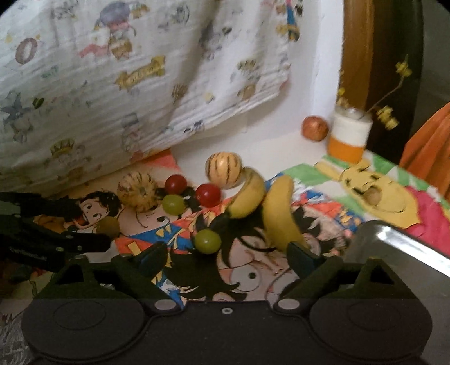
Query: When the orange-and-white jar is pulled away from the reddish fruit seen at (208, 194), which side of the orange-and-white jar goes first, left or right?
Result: right
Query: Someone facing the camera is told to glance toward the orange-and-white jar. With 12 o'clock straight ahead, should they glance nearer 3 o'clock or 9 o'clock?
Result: 9 o'clock
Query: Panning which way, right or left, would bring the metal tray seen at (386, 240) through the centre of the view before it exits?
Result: right
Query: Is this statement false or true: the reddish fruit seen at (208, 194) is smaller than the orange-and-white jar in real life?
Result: true
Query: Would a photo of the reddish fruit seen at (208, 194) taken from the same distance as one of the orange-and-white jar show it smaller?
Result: yes
